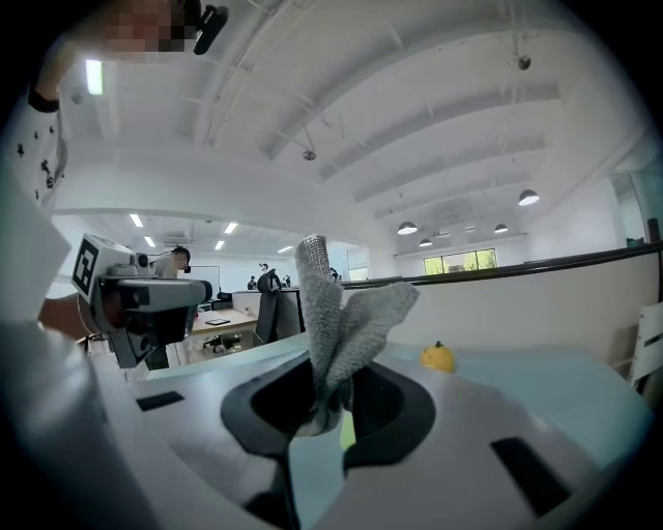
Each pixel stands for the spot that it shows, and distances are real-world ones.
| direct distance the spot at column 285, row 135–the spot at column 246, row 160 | 0.98 meters. |
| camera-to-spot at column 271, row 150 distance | 2.38 meters. |
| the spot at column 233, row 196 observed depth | 2.14 meters. |
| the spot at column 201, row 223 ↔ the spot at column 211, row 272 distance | 1.92 meters. |
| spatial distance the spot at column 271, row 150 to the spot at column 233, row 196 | 1.15 meters. |
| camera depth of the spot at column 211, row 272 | 3.28 meters. |
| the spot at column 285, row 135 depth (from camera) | 1.74 meters. |
